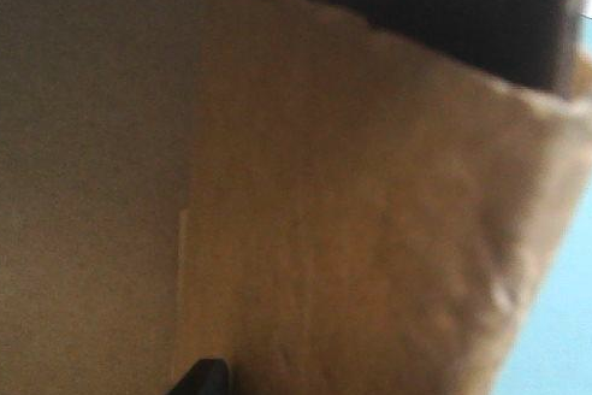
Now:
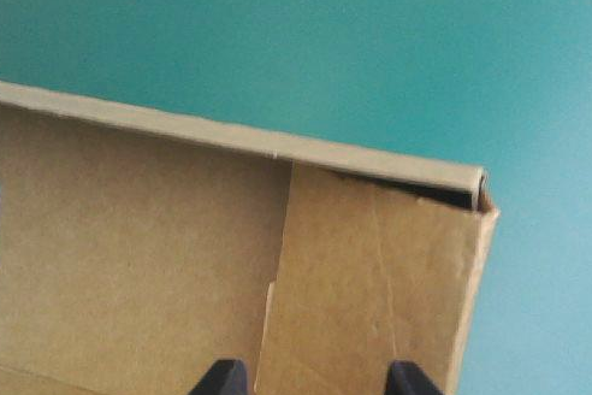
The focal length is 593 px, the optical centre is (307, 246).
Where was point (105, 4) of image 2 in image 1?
out of view
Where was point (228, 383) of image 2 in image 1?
on the gripper
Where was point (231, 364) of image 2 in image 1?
on the gripper
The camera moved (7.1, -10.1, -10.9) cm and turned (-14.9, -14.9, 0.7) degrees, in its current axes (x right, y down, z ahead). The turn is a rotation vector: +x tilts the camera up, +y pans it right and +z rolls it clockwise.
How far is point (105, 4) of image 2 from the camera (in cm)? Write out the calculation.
In image 1: out of view, so can't triangulate
Estimated depth ≈ 49.7 cm
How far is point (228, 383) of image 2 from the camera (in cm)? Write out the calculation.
In image 1: it moves with the camera, so can't triangulate
Estimated depth ≈ 10.5 cm
